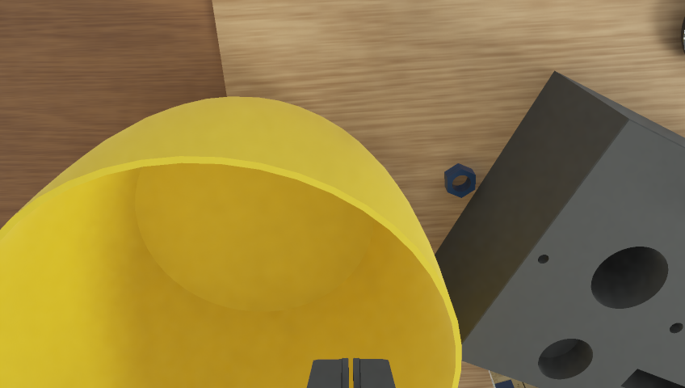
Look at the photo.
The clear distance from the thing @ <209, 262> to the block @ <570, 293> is 0.8 inches.
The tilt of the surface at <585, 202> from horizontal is 0°.
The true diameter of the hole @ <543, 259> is 0.2 inches.
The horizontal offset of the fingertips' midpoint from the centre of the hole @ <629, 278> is 5.8 inches.
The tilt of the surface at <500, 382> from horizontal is 90°.
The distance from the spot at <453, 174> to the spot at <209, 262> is 6.2 inches.
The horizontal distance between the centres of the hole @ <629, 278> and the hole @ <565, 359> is 2.1 inches.
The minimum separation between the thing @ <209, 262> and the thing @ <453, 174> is 1.4 inches.
